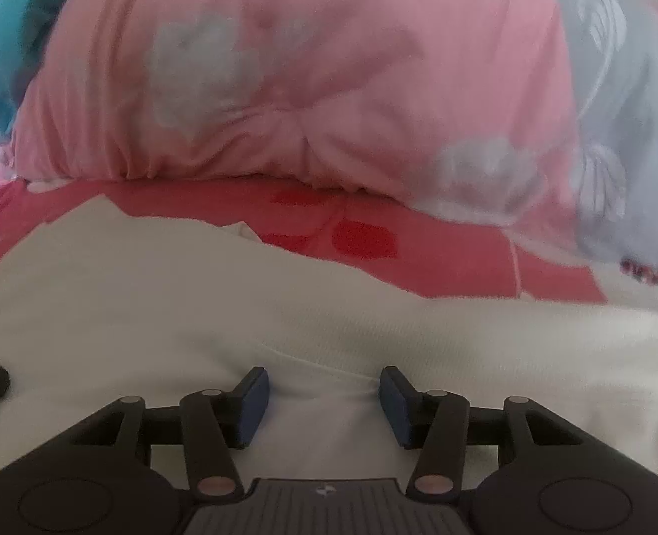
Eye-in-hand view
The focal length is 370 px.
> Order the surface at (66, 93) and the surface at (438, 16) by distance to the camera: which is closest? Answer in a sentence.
It looks like the surface at (438, 16) is nearer.
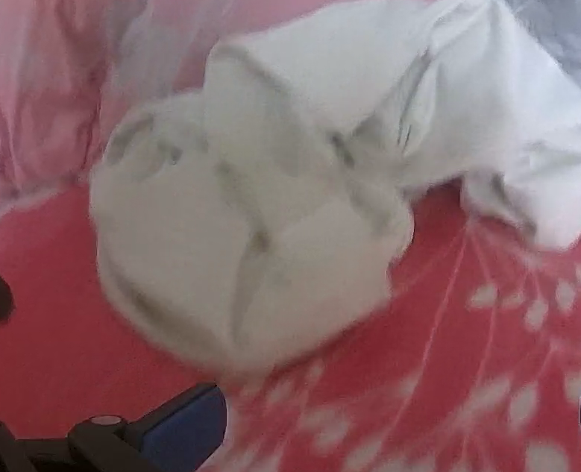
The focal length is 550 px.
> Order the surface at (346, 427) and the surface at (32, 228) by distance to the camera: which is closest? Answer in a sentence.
It looks like the surface at (346, 427) is nearer.
